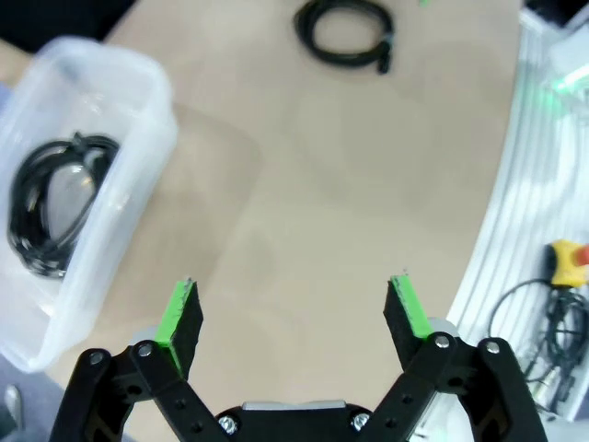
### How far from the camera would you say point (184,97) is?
390 millimetres.

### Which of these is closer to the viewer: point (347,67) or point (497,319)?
Point (347,67).

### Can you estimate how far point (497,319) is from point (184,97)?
602 millimetres.

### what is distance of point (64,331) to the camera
263 millimetres.

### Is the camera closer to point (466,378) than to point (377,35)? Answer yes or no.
Yes.

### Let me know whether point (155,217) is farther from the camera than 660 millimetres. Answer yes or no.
No.

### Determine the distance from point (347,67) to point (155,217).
304 millimetres.

